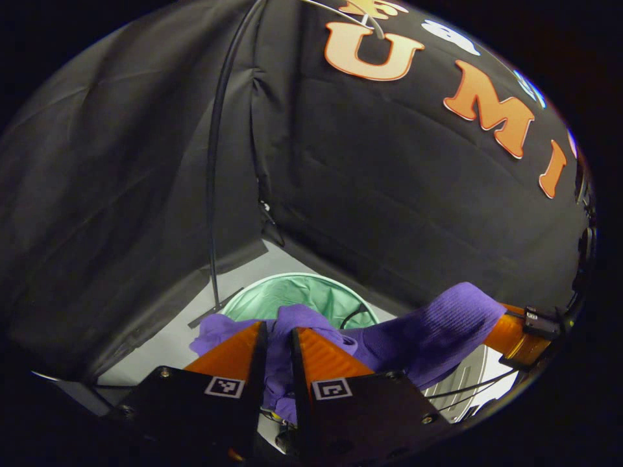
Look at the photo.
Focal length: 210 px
camera depth of the thin black pole at (211, 194) ... 364 millimeters
camera range to the point at (186, 325) ... 618 millimeters
foreground pick, the point at (346, 368) vs the point at (405, 182) ... the point at (346, 368)
est. distance the thin black pole at (211, 194) to the point at (346, 368) ... 390 millimeters
proximity winner the point at (258, 115) vs the point at (109, 260) ... the point at (109, 260)
the point at (308, 347) camera depth ... 101 millimeters
distance camera to the point at (314, 155) ... 732 millimeters
d(the point at (314, 155), the point at (109, 260)) ... 811 millimeters
